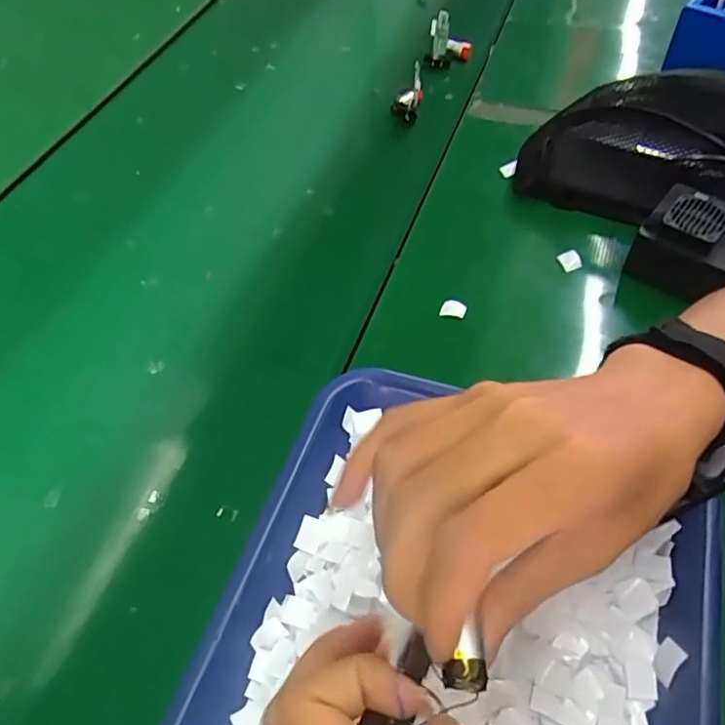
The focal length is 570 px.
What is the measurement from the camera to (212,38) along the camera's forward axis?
0.706 m

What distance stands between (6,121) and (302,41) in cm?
35.1

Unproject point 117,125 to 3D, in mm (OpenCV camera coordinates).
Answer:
(-267, -259, 639)

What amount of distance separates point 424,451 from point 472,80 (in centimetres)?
62.5

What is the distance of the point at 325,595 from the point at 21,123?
0.617 meters

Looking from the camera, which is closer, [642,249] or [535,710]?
[535,710]

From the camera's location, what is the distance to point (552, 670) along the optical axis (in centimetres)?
29.2

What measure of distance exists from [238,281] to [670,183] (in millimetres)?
379

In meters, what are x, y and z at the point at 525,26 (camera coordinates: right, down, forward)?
(0.211, -0.433, 0.731)

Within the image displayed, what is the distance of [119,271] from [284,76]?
33.6 centimetres

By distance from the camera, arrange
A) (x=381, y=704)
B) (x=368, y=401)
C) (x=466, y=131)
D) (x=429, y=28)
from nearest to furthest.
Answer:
(x=381, y=704) → (x=368, y=401) → (x=466, y=131) → (x=429, y=28)

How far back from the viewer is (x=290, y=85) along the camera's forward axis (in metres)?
0.681

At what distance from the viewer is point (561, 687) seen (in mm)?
286

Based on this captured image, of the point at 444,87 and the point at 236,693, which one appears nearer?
the point at 236,693

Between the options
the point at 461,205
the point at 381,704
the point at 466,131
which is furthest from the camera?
the point at 466,131

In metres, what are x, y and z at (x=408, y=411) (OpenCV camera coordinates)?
(0.018, 0.019, 0.223)

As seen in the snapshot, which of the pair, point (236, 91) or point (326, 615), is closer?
point (326, 615)

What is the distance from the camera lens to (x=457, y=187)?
21.27 inches

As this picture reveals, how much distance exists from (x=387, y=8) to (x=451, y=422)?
0.832 m

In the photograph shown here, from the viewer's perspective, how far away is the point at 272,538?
0.338 m

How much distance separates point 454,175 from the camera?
21.56 inches

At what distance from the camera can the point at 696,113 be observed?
1.621 feet

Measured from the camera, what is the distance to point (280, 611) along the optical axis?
0.328 meters
